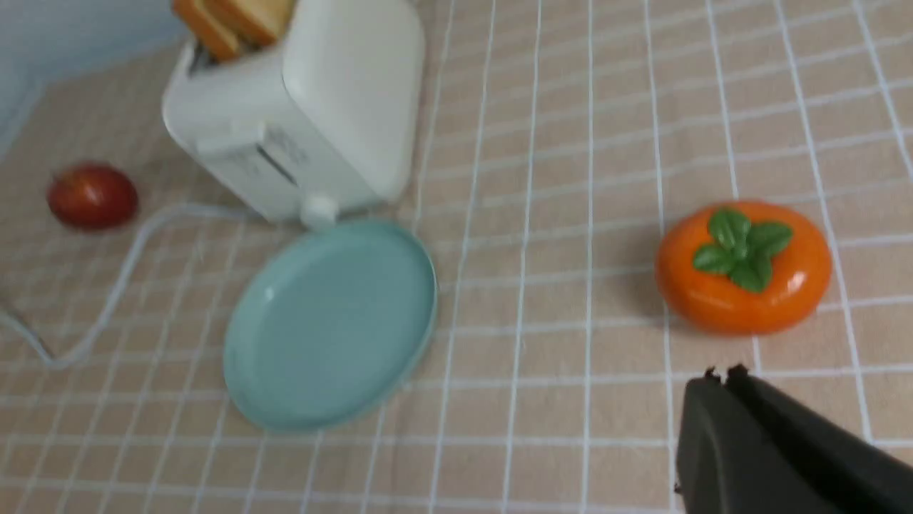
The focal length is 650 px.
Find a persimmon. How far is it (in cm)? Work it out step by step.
Pixel: (742, 267)
Opposite edges: (743, 201), (743, 334)
Size in the image = 334 - 201 = 133 px
Actual size: about 7.3 cm
Depth = focal length * actual size / size in the image = 650 * 7.3 / 133 = 35.7 cm
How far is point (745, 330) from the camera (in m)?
0.344
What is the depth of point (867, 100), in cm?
42.3
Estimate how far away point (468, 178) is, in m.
0.536
